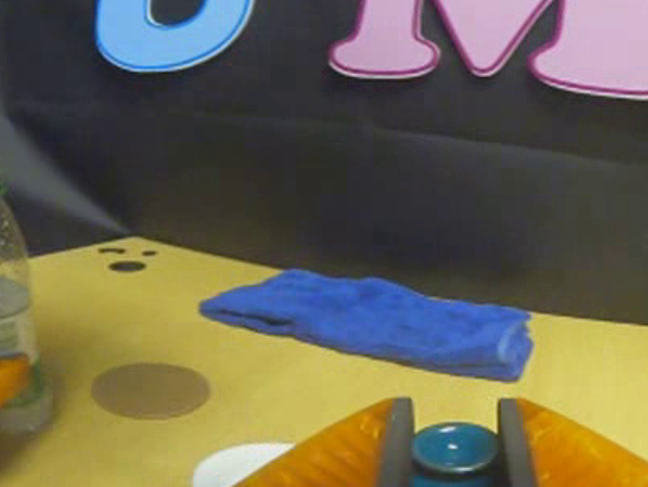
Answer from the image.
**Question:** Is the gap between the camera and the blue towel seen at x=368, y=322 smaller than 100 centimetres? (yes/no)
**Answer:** yes

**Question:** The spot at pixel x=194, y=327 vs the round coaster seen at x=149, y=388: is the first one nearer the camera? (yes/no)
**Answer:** no

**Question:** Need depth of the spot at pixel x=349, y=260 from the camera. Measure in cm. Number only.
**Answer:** 63.7

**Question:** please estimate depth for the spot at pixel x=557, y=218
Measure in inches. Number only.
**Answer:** 19.3

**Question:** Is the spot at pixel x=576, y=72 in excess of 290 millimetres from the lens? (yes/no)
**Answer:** yes

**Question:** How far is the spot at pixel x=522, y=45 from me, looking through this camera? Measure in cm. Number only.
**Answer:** 43.7

